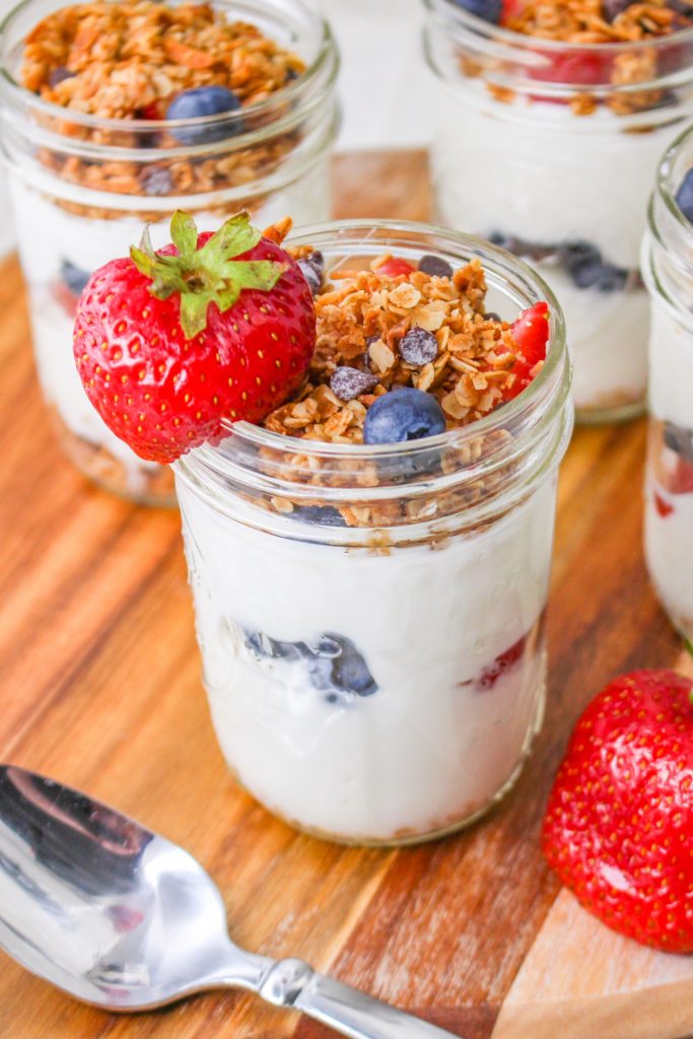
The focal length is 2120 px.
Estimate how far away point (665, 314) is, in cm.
45.2
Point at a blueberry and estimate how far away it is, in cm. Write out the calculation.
Location: (403, 417)
Opposite edges: (363, 425), (441, 409)
Span in pixels = sqrt((441 - 363)**2 + (425 - 409)**2) = 80 px
Actual span ~ 1.4 cm
Distance = focal length * actual span / span in pixels = 2120 * 1.4 / 80 = 37.1 cm
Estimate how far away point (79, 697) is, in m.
0.47
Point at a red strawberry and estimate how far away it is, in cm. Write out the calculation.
Location: (192, 337)
Opposite edges: (92, 403), (296, 266)
Span in pixels = sqrt((296 - 92)**2 + (403 - 266)**2) = 246 px
Actual span ~ 4.3 cm
Distance = focal length * actual span / span in pixels = 2120 * 4.3 / 246 = 37.1 cm
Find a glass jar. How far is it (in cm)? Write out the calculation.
Location: (383, 592)
Opposite edges: (333, 836), (448, 233)
Span in pixels = sqrt((448 - 333)**2 + (836 - 233)**2) = 614 px
Actual span ~ 11.6 cm
Distance = focal length * actual span / span in pixels = 2120 * 11.6 / 614 = 40.1 cm
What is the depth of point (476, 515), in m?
0.38
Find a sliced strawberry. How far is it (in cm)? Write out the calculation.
Location: (532, 333)
Opposite edges: (529, 365), (535, 303)
Span in pixels = sqrt((535 - 529)**2 + (365 - 303)**2) = 62 px
Actual span ~ 1.2 cm
Distance = focal length * actual span / span in pixels = 2120 * 1.2 / 62 = 41.0 cm
